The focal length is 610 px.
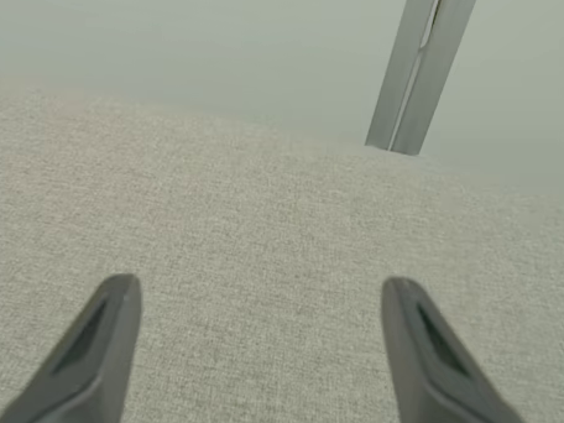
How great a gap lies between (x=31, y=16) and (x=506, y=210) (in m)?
0.634

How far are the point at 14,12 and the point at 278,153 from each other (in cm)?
52.1

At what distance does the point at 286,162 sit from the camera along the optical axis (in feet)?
1.362

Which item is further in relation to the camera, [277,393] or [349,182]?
[349,182]

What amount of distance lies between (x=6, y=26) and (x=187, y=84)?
0.243 meters

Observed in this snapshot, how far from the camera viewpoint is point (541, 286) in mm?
329

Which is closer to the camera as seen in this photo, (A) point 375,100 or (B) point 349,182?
(B) point 349,182

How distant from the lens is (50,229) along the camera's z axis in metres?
0.294

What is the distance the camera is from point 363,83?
0.787 metres

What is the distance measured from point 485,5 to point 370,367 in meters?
0.608

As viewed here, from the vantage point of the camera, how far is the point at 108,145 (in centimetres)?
38.9

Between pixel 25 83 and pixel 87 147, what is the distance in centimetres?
14.2

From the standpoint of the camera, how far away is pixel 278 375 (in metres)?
0.238

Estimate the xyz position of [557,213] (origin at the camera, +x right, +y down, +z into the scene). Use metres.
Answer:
(0.190, 0.001, 0.426)

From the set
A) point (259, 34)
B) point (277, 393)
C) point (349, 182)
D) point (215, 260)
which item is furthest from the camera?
point (259, 34)

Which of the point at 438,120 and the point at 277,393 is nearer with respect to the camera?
the point at 277,393

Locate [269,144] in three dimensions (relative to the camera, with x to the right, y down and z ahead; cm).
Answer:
(-0.9, -4.9, 44.3)

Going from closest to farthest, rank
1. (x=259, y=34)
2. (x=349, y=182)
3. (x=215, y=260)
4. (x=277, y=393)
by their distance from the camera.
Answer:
1. (x=277, y=393)
2. (x=215, y=260)
3. (x=349, y=182)
4. (x=259, y=34)

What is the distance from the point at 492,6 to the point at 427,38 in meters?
0.080

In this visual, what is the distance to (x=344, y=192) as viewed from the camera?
0.386m

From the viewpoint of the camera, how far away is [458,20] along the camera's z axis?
0.745 metres

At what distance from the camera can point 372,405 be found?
23.5 cm

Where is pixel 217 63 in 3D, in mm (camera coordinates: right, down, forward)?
(-82, -189, 782)
